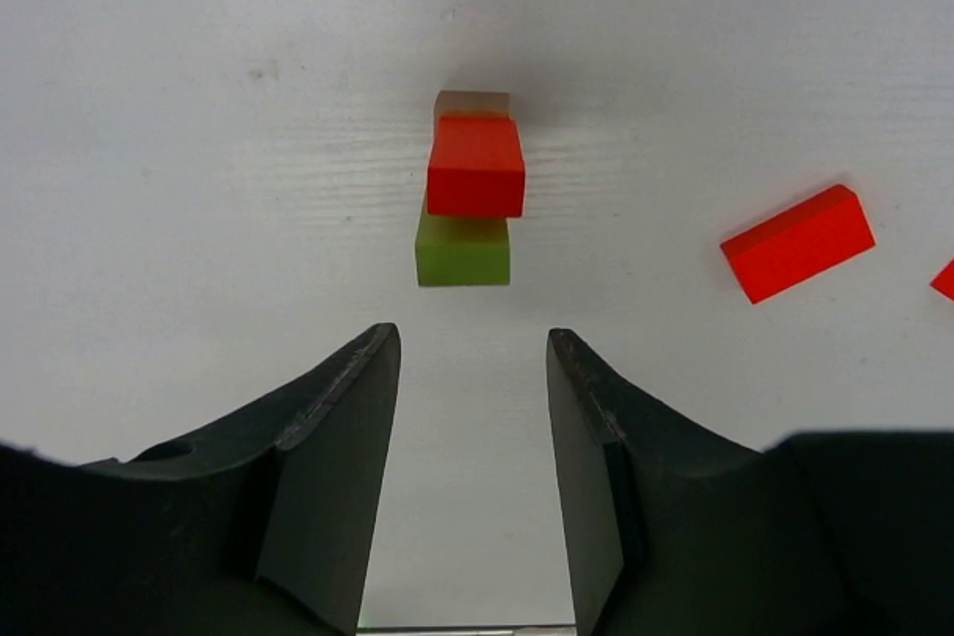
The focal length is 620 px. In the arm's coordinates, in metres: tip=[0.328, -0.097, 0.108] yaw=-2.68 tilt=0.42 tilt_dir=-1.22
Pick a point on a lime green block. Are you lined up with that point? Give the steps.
Lime green block: pixel (458, 251)
Going straight down, the gripper lands at: (471, 300)
Error right in the image: about -0.003 m
Error up in the image: about 0.014 m
Image right, in the arm's axes = (cos(yaw), sin(yaw)) = (cos(-2.68), sin(-2.68)) = (-0.895, -0.445)
Image up, in the arm's axes = (-sin(yaw), cos(yaw)) = (0.445, -0.895)
Move = error right * image right + error up * image up = -0.003 * (-0.895, -0.445) + 0.014 * (0.445, -0.895) = (0.009, -0.011) m
Target = tip + move = (0.328, -0.097) + (0.009, -0.011) = (0.337, -0.108) m
Length of the move = sqrt(0.009^2 + (-0.011)^2) = 0.014 m
Lined up (within 0.02 m)? 0.014 < 0.02, so yes
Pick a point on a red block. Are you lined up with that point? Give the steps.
Red block: pixel (823, 232)
Going straight down, the gripper lands at: (471, 300)
Error right in the image: about 0.131 m
Error up in the image: about -0.007 m (measured parallel to the ground, though from here the point appears above the landing spot)
Image right, in the arm's axes = (cos(yaw), sin(yaw)) = (cos(-2.68), sin(-2.68)) = (-0.895, -0.445)
Image up, in the arm's axes = (-sin(yaw), cos(yaw)) = (0.445, -0.895)
Move = error right * image right + error up * image up = 0.131 * (-0.895, -0.445) + (-0.007) * (0.445, -0.895) = (-0.120, -0.052) m
Target = tip + move = (0.328, -0.097) + (-0.120, -0.052) = (0.208, -0.149) m
Length of the move = sqrt((-0.120)^2 + (-0.052)^2) = 0.131 m
Lined up (within 0.02 m)? 0.131 >= 0.02, so no
